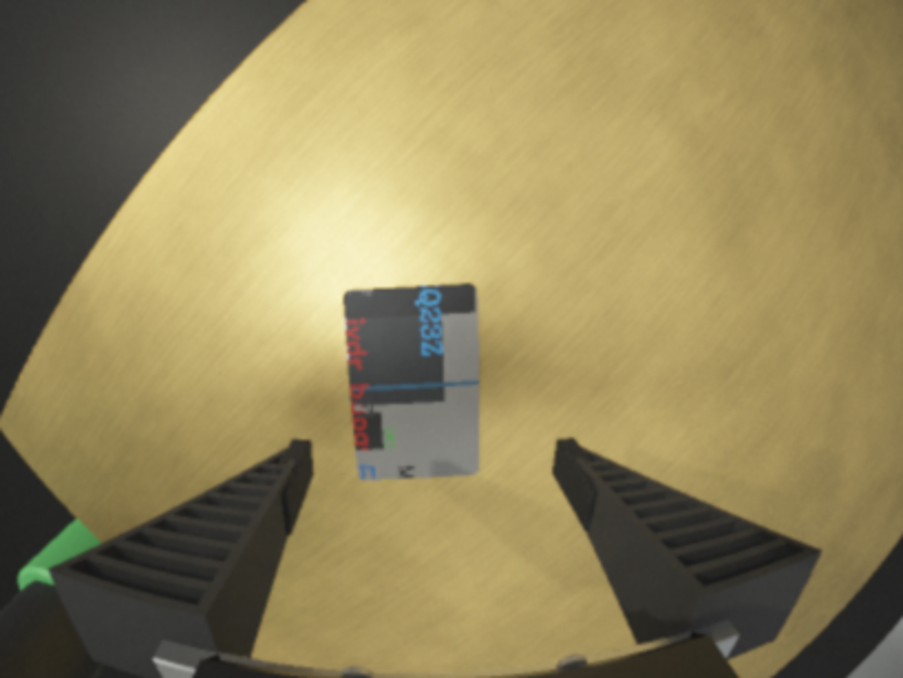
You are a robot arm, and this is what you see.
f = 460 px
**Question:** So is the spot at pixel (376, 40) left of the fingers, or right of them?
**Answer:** That's left.

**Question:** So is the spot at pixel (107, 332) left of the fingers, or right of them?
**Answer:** That's left.

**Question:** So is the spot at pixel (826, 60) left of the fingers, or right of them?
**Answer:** That's right.

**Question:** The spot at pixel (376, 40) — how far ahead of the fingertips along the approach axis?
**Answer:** That'd be 4.5 centimeters.

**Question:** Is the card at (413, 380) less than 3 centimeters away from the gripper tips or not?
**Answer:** No

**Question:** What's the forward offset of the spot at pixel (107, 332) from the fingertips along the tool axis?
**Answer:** I'd say 4.4 centimeters.

